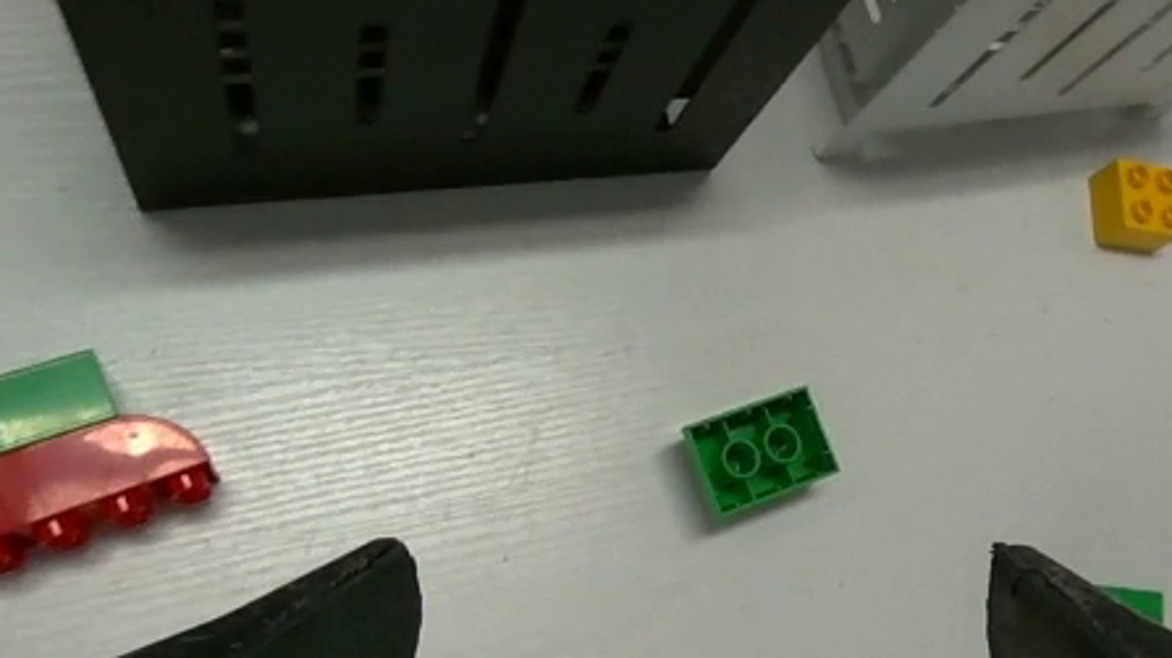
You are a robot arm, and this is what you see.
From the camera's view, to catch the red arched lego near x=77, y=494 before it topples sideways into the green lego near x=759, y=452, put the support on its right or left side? Right
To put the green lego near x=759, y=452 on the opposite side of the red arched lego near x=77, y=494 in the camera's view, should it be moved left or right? Left
